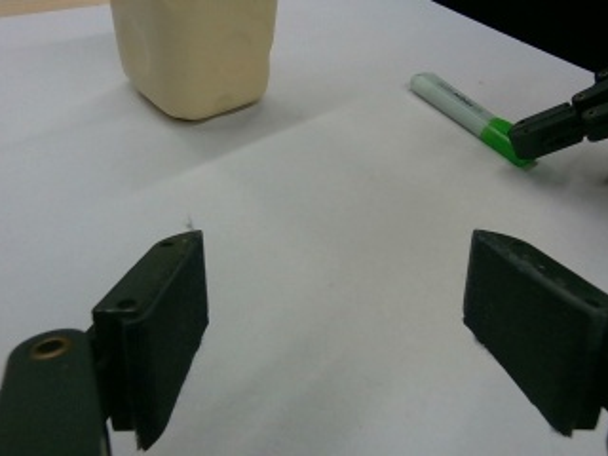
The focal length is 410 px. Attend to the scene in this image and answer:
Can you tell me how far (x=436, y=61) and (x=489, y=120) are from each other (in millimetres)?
132

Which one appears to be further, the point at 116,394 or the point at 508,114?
the point at 508,114

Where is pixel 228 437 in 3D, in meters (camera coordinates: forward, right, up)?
(0.148, -0.027, -0.076)

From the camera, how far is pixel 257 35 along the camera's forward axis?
0.26 meters

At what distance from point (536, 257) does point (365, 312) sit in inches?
4.61

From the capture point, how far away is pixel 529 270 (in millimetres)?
80

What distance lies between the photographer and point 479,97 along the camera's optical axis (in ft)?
1.23

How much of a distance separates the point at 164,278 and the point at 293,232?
5.82 inches

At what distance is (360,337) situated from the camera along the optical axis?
0.18 m

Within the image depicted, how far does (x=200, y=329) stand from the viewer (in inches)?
3.73

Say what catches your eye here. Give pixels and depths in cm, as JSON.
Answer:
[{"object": "cup", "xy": [196, 50], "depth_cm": 23.6}]

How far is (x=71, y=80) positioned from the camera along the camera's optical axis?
0.29 meters

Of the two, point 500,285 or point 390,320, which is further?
point 390,320

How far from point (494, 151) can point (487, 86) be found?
0.375 ft

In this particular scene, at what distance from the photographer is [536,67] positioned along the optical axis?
44.9 centimetres

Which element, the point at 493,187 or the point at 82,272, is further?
the point at 493,187

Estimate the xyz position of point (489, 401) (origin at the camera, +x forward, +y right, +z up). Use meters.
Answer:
(0.173, 0.078, -0.073)

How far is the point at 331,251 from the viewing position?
0.716ft
